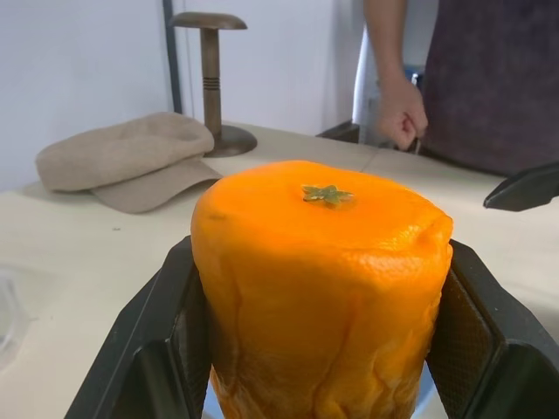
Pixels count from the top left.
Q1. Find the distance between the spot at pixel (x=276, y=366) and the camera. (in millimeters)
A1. 65mm

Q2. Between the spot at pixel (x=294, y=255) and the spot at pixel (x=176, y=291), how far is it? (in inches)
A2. 1.0in

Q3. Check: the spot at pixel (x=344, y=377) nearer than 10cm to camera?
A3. yes

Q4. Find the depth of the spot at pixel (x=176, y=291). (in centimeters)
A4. 6.6cm

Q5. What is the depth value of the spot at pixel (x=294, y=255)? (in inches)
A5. 2.2in

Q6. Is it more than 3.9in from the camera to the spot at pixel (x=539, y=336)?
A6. no

